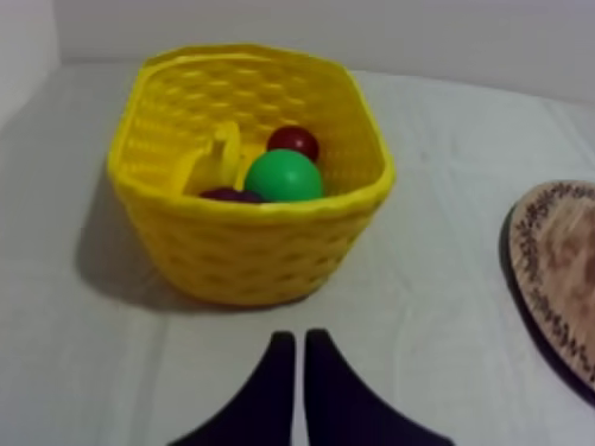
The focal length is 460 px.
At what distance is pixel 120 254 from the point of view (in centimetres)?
35.3

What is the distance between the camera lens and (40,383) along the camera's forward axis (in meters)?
0.263

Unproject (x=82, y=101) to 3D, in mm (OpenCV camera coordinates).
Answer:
(-278, -159, 536)

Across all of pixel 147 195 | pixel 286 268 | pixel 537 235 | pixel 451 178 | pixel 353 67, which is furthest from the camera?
pixel 353 67

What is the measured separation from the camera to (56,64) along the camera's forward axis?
0.601 metres

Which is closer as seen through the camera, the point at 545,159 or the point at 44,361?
the point at 44,361

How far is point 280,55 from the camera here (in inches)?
16.48

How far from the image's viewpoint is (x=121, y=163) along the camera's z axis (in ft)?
0.878

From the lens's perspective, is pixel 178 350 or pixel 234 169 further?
pixel 234 169

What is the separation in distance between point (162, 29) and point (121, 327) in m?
0.459

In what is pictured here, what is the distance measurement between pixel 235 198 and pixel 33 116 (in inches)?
14.76

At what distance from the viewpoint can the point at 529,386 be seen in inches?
11.08

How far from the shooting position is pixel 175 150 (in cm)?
41.7

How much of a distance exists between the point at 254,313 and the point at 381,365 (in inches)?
3.79

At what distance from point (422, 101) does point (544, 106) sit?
19.8cm

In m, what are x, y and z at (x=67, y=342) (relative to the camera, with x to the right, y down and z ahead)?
(-0.164, 0.085, 0.290)

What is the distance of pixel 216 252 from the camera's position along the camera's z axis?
0.269m
